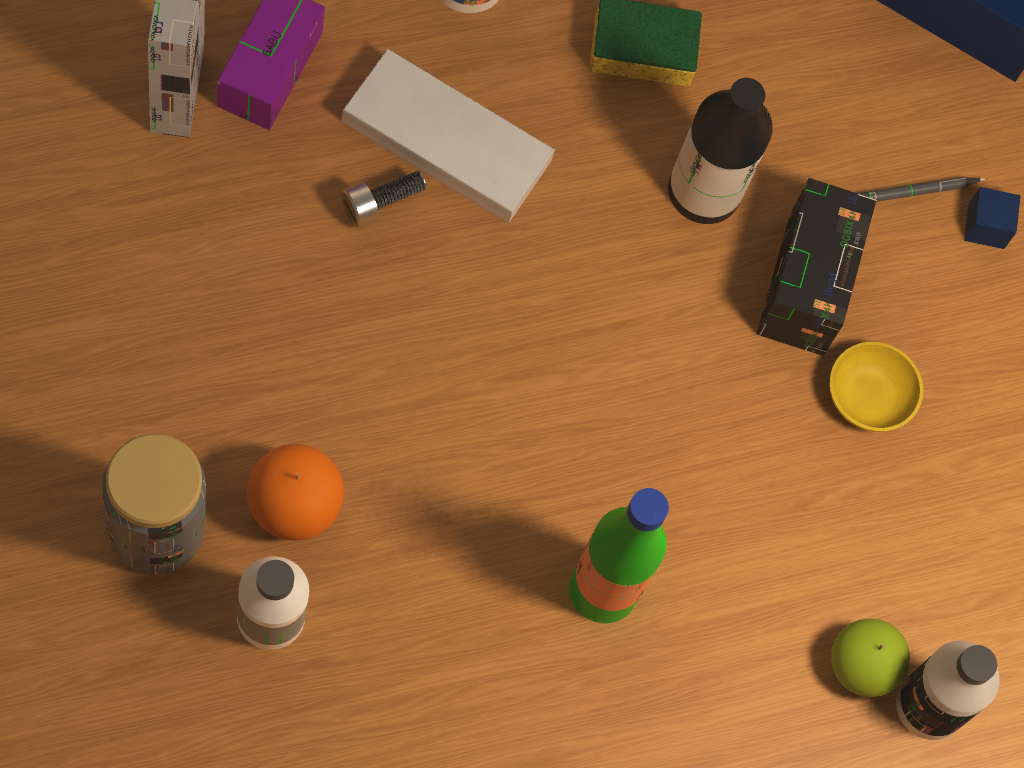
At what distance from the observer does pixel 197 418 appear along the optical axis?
2202mm

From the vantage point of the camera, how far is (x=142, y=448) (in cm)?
204.4

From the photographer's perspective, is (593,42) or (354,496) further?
(593,42)

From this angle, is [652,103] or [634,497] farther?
[652,103]

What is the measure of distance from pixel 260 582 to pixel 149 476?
12.2 cm

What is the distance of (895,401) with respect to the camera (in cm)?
228.0

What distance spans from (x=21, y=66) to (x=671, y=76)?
0.59 m

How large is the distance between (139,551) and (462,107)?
0.52 meters

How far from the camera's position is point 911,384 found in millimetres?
2275

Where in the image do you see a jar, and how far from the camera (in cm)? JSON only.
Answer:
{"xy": [154, 503], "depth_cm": 202.9}

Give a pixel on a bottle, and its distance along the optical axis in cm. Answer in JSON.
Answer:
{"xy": [621, 558], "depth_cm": 203.6}

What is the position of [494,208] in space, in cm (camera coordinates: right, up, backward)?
(-1.6, 15.7, -229.2)

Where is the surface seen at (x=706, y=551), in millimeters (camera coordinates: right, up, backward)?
(168, -145, -2214)

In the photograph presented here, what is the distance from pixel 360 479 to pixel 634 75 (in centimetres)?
46.9

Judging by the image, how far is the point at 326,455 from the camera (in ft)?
7.05

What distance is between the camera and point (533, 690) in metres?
2.15

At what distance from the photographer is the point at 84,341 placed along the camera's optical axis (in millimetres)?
2214

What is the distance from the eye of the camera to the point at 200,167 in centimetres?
228.5

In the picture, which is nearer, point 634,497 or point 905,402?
point 634,497
